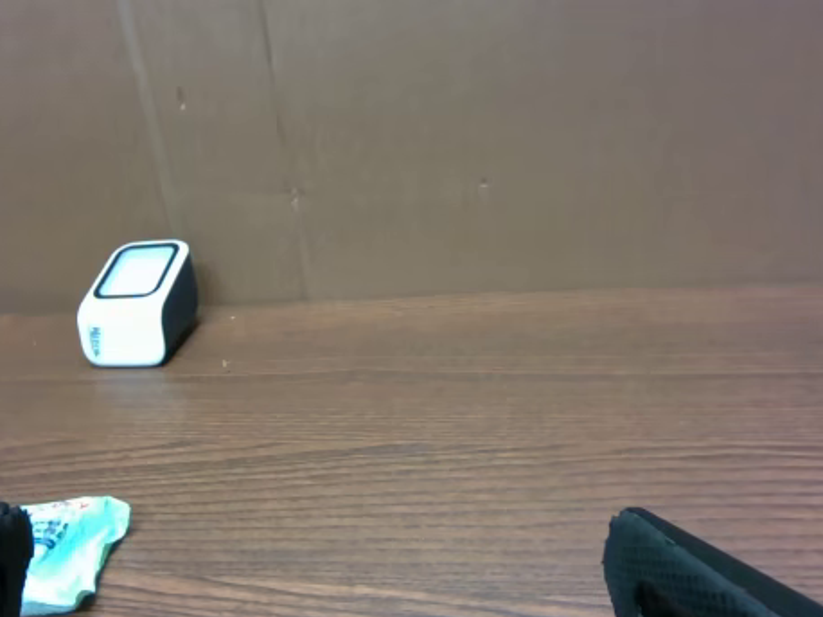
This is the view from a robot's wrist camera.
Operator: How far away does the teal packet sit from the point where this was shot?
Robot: About 13.4 in
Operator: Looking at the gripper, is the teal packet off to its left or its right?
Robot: Left
